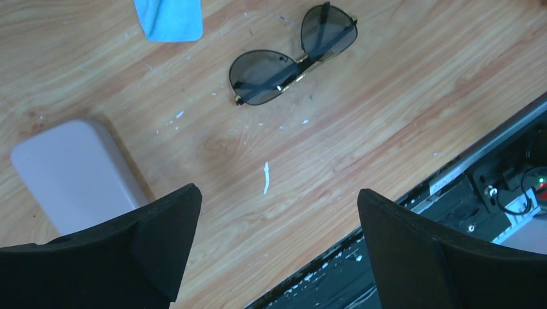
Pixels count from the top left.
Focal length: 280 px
pixel x=203, y=260 depth: 29 cm
shallower of pixel x=56, y=78 and pixel x=366, y=81: pixel x=56, y=78
pixel x=28, y=185 camera depth: 22 cm
